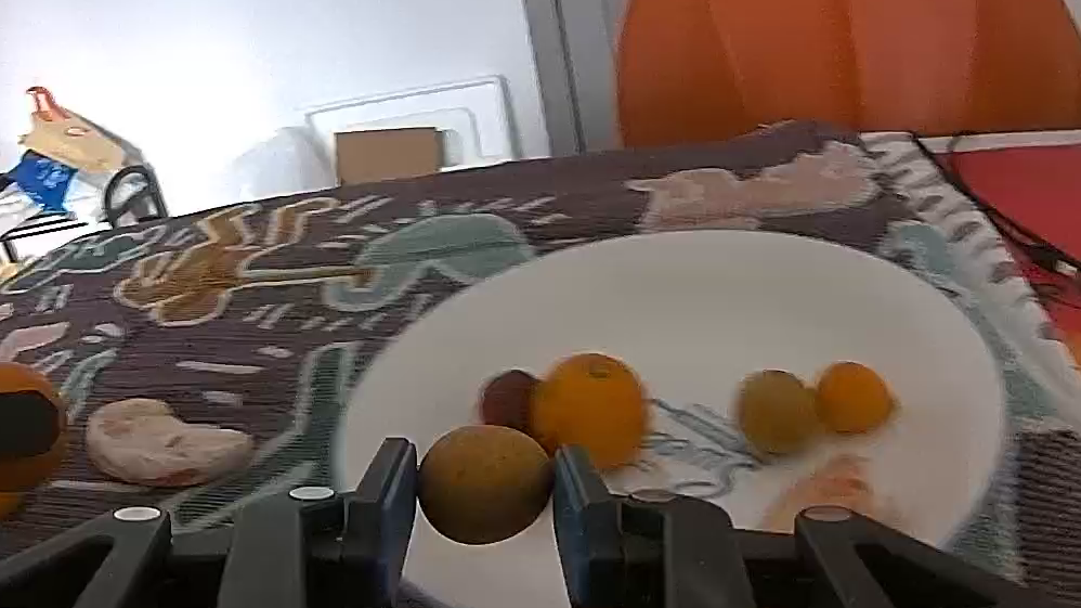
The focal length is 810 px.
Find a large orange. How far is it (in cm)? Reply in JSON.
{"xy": [590, 402], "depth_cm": 24.5}
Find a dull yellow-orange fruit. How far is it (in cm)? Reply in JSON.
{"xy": [482, 476], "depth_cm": 12.2}
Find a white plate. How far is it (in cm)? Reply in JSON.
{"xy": [705, 309], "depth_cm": 30.3}
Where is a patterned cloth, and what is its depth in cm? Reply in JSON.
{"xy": [248, 314], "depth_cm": 42.0}
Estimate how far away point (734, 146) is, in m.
0.510
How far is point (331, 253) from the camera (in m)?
0.462
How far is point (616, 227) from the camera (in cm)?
42.0
